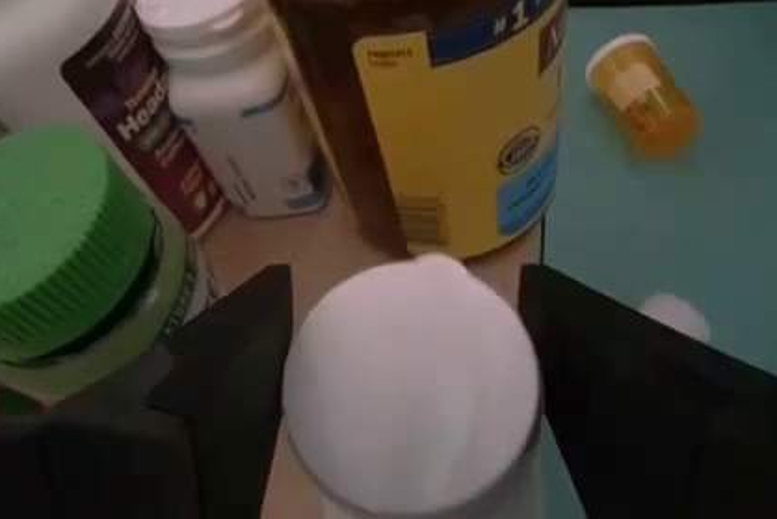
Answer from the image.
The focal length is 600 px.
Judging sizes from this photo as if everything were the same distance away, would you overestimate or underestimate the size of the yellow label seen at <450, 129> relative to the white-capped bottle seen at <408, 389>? underestimate
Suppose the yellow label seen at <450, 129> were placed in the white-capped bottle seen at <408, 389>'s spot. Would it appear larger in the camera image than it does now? yes
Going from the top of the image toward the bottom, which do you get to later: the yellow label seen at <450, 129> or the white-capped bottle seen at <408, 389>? the white-capped bottle
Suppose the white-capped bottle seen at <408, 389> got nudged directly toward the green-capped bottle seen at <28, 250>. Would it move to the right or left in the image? left
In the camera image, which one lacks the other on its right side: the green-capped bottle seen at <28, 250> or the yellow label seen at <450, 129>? the yellow label
